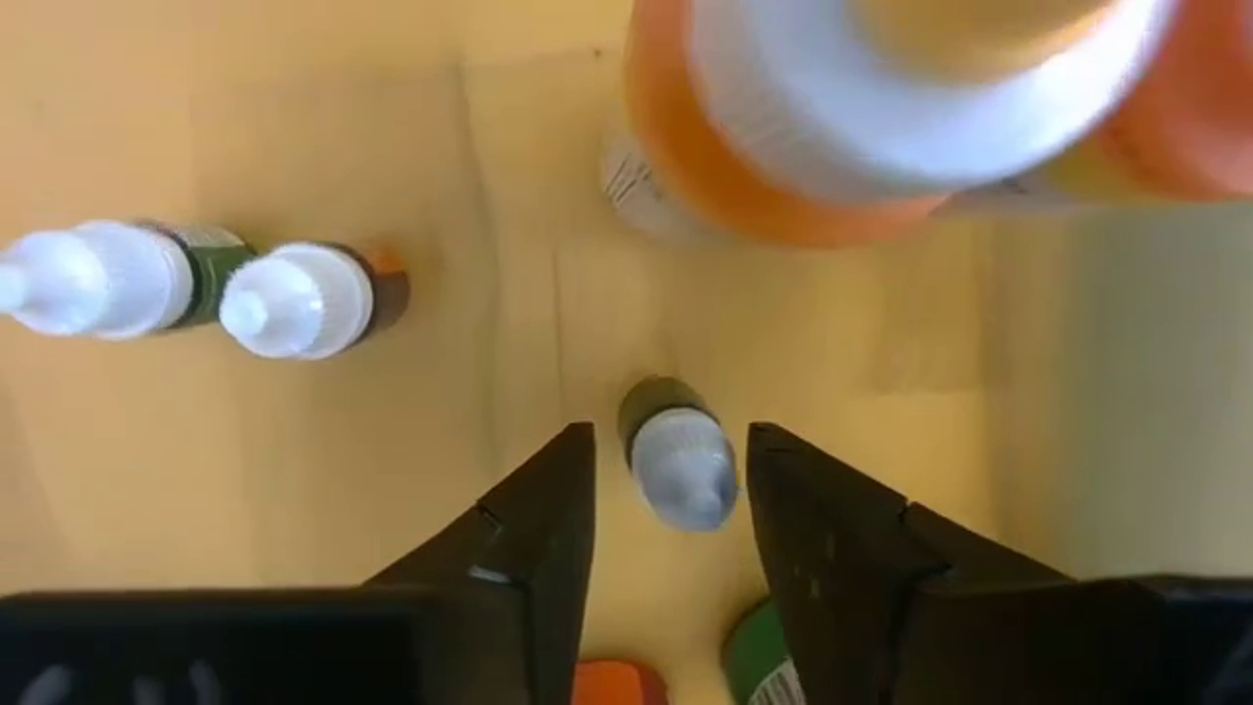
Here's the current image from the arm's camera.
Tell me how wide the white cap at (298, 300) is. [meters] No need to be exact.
0.02

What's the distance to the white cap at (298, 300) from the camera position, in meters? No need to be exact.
0.09

